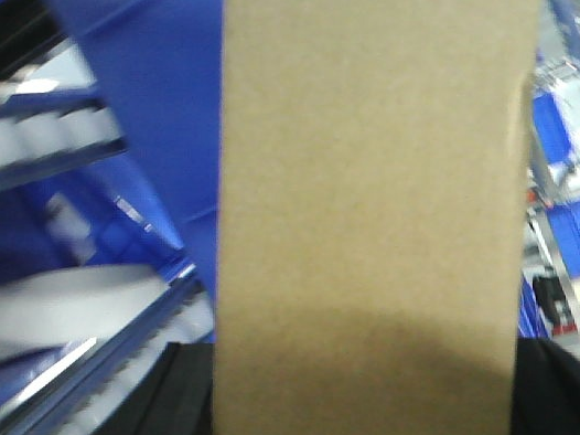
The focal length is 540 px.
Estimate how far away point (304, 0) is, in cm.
8.5
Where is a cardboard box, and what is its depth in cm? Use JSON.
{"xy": [374, 235], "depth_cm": 8.7}
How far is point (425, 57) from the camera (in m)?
0.084
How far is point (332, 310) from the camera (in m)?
0.088
